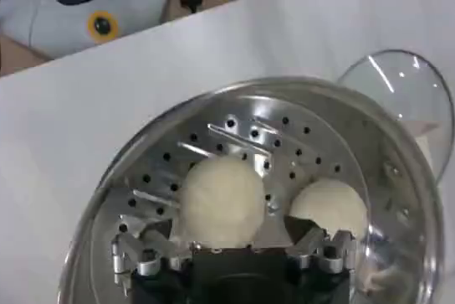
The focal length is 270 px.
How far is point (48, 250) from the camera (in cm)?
34.9
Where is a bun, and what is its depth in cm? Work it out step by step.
Location: (221, 203)
Edges: (180, 194), (264, 210)
Size in pixels = √((264 − 180)² + (210 − 194)²) = 86 px
Real size ≈ 6.7 cm
Distance from the camera = focal length × real size / size in pixels = 270 × 6.7 / 86 = 21.0 cm
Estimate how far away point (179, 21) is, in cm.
36.9
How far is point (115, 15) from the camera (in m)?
0.804
